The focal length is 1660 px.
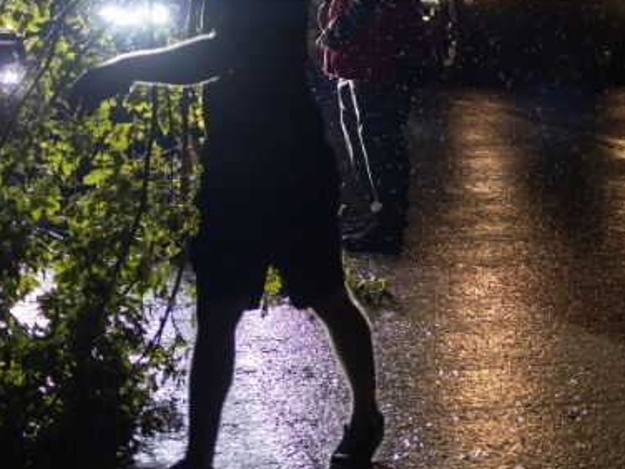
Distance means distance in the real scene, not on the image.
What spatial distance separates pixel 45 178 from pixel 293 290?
950 mm

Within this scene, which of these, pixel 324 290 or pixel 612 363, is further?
pixel 612 363

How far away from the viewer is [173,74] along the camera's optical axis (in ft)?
15.1

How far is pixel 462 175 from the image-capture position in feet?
33.4

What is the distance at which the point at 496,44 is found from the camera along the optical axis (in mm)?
17507

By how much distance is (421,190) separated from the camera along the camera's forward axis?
9692 millimetres

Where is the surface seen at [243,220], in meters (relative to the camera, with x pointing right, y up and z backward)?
(-0.20, 0.04, -4.80)

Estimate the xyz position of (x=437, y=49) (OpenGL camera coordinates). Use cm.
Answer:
(115, 170, -1520)

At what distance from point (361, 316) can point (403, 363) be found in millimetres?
1133

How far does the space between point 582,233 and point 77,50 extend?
12.2ft

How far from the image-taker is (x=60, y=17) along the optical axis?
5403mm

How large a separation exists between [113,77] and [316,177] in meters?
0.69

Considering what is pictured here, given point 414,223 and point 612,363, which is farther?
point 414,223

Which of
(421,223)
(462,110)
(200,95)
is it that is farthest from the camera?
(462,110)

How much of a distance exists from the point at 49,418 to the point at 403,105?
391 centimetres

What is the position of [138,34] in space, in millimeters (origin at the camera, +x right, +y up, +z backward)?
(-585, 675, -5566)

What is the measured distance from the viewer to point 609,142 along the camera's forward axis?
448 inches

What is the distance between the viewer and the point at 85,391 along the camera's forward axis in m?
5.09

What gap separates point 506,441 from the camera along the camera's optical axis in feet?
17.2

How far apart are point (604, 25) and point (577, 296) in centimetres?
1031

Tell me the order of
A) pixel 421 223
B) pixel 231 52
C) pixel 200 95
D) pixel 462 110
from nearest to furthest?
1. pixel 231 52
2. pixel 200 95
3. pixel 421 223
4. pixel 462 110

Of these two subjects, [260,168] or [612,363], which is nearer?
[260,168]

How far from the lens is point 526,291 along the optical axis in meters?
7.22
